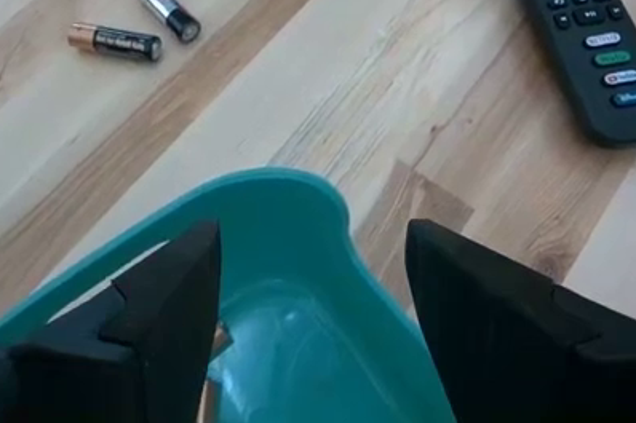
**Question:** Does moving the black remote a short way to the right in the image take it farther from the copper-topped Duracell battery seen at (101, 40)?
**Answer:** yes

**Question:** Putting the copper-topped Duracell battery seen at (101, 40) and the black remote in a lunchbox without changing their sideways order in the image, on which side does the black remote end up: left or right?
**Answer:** right

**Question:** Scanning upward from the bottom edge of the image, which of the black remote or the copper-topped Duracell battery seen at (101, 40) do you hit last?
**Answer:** the copper-topped Duracell battery

